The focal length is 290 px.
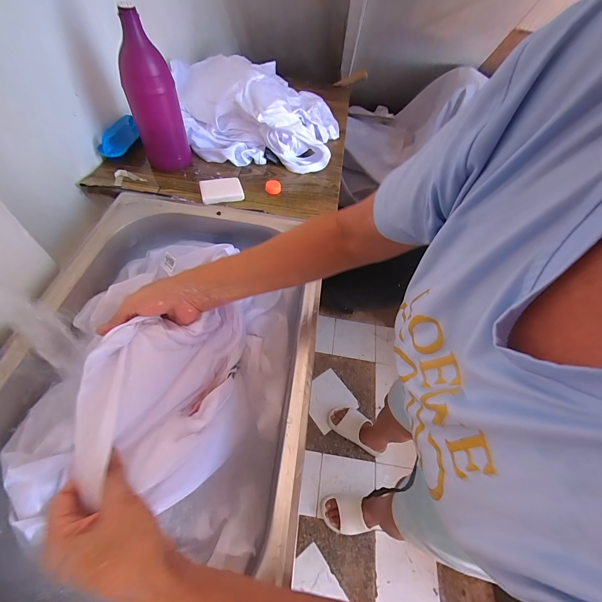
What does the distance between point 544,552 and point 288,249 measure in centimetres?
32.5

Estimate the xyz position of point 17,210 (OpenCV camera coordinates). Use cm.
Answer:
(-59.6, -19.1, 61.9)

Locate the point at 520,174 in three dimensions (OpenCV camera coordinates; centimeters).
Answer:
(12.5, -7.2, 16.8)

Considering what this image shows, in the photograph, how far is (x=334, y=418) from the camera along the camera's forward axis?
1.14 meters

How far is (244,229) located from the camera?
58.2 centimetres

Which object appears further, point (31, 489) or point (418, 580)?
point (418, 580)

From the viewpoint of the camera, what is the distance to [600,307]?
134 millimetres

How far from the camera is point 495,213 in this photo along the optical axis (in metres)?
0.18

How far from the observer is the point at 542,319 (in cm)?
15.5

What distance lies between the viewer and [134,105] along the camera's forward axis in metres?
0.52

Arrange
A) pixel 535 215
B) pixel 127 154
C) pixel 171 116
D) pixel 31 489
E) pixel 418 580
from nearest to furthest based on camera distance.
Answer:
pixel 535 215 → pixel 31 489 → pixel 171 116 → pixel 127 154 → pixel 418 580

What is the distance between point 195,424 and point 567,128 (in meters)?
0.39

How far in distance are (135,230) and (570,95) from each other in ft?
1.94

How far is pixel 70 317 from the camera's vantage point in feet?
1.52

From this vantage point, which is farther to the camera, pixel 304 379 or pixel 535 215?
pixel 304 379

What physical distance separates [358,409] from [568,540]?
1112mm

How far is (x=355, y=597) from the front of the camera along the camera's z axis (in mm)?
890

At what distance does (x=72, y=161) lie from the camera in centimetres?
60.7

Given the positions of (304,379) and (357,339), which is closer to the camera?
(304,379)

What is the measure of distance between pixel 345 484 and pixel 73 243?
1086 millimetres

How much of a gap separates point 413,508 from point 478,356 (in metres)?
0.45

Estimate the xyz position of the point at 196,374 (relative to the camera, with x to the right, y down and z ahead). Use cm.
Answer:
(-13.5, 9.5, 37.9)

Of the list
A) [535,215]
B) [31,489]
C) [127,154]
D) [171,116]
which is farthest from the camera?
[127,154]
